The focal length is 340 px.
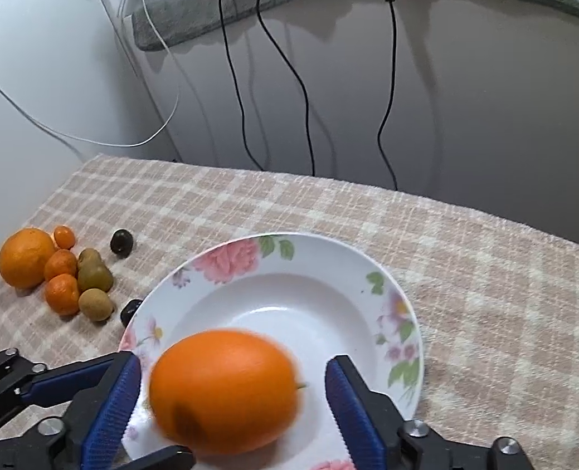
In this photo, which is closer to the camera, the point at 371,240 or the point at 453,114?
the point at 371,240

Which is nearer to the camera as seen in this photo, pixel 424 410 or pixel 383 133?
pixel 424 410

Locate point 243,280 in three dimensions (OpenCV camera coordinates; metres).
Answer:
(-0.031, 0.031, 0.233)

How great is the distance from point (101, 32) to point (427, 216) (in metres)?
0.578

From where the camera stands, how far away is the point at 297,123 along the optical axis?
512 mm

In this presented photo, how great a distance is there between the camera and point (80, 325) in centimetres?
25.2

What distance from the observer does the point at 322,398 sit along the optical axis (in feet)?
0.588

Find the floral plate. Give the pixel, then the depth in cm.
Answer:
(340, 277), 21.5 cm

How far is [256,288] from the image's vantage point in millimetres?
232

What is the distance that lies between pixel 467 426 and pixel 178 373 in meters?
0.162

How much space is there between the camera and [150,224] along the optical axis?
1.070 feet

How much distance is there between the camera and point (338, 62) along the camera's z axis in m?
0.407

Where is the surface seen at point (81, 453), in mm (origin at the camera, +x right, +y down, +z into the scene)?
(-47, 50, 56)

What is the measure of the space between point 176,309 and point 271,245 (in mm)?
78

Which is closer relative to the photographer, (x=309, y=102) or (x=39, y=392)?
(x=39, y=392)

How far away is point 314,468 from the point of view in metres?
0.139

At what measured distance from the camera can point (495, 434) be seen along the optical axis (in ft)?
0.482

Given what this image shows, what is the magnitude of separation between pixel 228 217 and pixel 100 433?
0.257 meters
